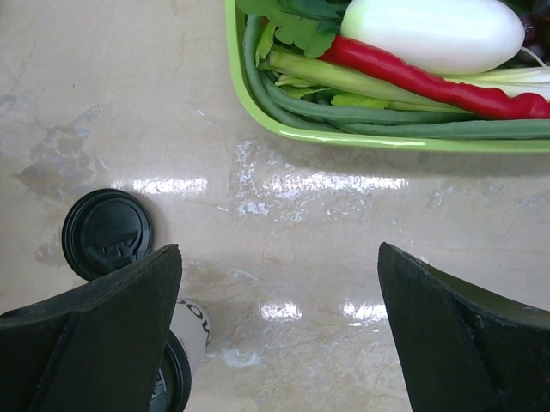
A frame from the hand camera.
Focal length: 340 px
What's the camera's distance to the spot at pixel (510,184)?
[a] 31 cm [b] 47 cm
[a] 31 cm
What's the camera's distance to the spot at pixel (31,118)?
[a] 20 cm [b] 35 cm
[b] 35 cm
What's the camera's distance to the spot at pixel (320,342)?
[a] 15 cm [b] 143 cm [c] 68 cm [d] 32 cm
[d] 32 cm
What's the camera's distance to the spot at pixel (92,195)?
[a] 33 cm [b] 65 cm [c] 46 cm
[a] 33 cm
